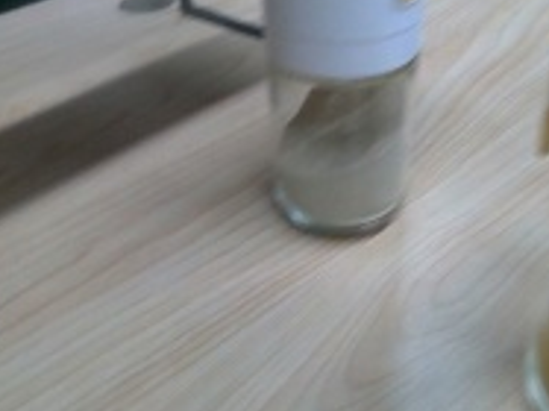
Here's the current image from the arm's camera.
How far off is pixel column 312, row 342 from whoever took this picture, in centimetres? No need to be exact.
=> 20 cm.
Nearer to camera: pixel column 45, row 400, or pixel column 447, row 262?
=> Pixel column 45, row 400.
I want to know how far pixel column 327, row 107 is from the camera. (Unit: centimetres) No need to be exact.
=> 20 cm.
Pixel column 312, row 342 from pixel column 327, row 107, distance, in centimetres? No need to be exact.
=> 7 cm.
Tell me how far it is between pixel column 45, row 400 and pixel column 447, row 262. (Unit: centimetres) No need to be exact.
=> 14 cm.
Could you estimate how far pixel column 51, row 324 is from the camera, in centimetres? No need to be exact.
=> 21 cm.
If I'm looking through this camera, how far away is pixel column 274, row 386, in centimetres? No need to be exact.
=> 19 cm.
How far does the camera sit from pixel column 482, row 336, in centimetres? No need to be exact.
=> 20 cm.
